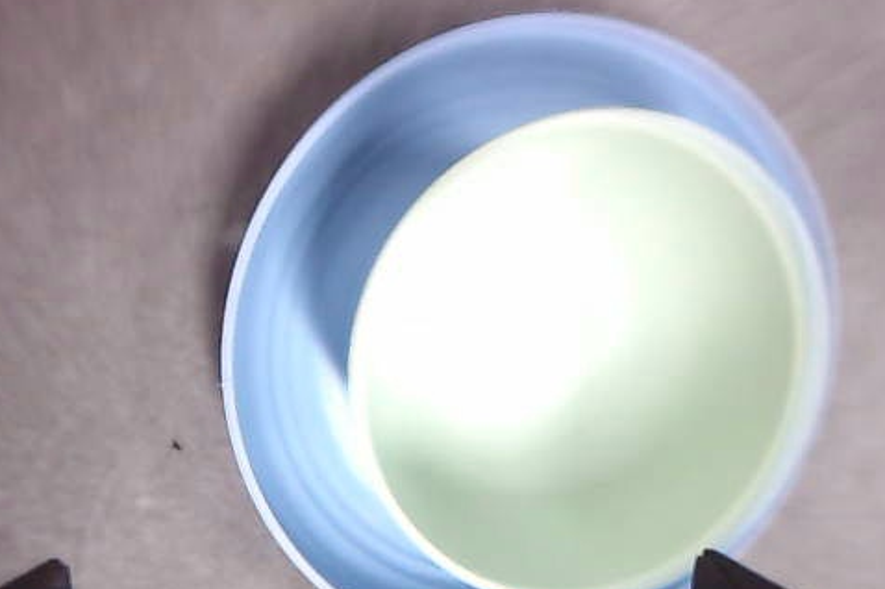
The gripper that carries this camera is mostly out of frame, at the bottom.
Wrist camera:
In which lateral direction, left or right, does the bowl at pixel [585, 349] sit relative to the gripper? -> The bowl at pixel [585, 349] lies to the gripper's right.
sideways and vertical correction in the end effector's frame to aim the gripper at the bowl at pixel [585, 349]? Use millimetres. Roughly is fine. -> The alignment correction needed for the bowl at pixel [585, 349] in the gripper's own frame is 68 millimetres to the right and 22 millimetres down.
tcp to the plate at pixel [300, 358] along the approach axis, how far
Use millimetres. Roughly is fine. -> The gripper's remaining advance to be level with the plate at pixel [300, 358] is 148 millimetres.
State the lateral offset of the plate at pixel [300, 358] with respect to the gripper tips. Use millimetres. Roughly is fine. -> The side offset from the fingertips to the plate at pixel [300, 358] works out to 28 millimetres to the left.
